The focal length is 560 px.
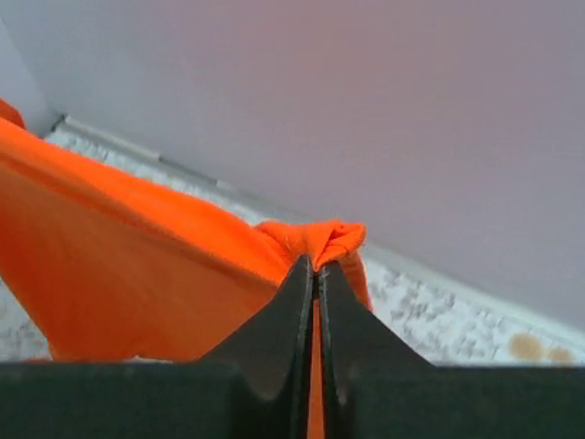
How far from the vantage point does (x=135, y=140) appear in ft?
3.190

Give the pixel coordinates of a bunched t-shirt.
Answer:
[79,232]

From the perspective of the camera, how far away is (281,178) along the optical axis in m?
0.808

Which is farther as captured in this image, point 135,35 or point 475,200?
point 135,35

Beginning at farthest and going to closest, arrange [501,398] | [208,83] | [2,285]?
[2,285]
[208,83]
[501,398]

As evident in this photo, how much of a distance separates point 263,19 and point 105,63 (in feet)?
1.138

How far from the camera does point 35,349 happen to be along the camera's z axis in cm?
73.1

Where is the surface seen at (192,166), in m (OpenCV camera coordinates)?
(-0.162, -0.087, 0.924)

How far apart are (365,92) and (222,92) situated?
8.79 inches

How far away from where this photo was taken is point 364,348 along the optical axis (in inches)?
3.39

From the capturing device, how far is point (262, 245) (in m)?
0.165

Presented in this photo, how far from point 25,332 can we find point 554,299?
67.2cm

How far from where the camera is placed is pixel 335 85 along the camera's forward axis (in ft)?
2.055

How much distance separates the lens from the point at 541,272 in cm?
65.1

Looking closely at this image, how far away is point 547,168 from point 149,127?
61.8 cm

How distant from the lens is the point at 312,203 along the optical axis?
81.1cm

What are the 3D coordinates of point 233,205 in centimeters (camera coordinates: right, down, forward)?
(-8.9, -2.2, 86.8)

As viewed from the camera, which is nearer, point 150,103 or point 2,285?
point 2,285
